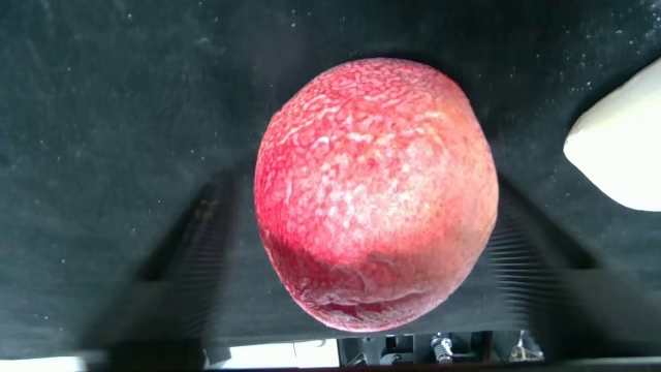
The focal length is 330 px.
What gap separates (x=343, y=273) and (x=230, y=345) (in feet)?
1.025

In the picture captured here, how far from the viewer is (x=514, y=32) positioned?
0.317ft

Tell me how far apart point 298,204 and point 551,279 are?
6.2 centimetres

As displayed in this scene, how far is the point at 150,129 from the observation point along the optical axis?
11.9 cm

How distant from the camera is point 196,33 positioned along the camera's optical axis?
93 millimetres

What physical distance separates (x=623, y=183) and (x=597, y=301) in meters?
0.072

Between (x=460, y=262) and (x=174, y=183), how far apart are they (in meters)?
0.117

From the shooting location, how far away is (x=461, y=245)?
71mm

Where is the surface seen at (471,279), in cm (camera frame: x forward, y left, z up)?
(22.4, -10.0, -6.4)

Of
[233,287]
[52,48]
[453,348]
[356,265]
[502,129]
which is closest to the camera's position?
[356,265]

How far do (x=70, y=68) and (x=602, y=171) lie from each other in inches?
6.94

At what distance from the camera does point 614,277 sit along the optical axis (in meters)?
0.073

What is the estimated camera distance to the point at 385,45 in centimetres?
9.8

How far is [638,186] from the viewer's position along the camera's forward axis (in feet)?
0.384

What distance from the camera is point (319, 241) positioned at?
70 millimetres

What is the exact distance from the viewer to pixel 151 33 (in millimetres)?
93

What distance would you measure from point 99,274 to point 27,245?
41mm

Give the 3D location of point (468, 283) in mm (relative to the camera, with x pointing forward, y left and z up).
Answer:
(229, -99, -68)

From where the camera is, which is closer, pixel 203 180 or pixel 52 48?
pixel 52 48

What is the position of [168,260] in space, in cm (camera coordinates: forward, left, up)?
(8.5, 4.0, -2.0)

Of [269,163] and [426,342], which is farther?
[426,342]

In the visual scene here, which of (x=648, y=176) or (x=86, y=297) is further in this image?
(x=86, y=297)

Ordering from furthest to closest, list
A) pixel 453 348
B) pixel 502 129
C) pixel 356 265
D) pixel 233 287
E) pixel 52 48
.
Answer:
pixel 453 348 → pixel 233 287 → pixel 502 129 → pixel 52 48 → pixel 356 265
